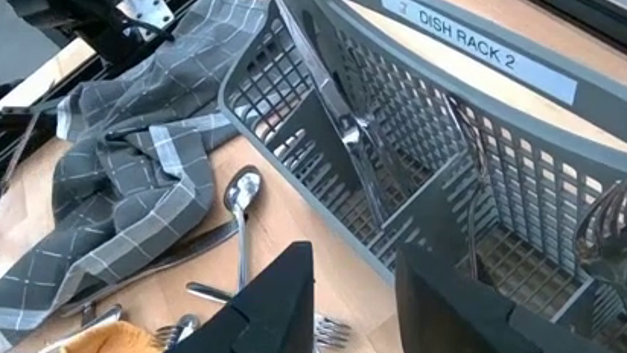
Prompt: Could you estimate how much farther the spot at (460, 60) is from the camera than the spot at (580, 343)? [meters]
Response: 0.386 m

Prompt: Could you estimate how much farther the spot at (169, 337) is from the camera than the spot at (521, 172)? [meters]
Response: 0.178 m

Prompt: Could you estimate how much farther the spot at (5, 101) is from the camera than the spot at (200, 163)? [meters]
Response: 0.289 m

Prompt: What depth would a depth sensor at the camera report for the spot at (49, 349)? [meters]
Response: 0.478 m

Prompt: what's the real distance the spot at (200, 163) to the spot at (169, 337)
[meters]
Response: 0.170 m

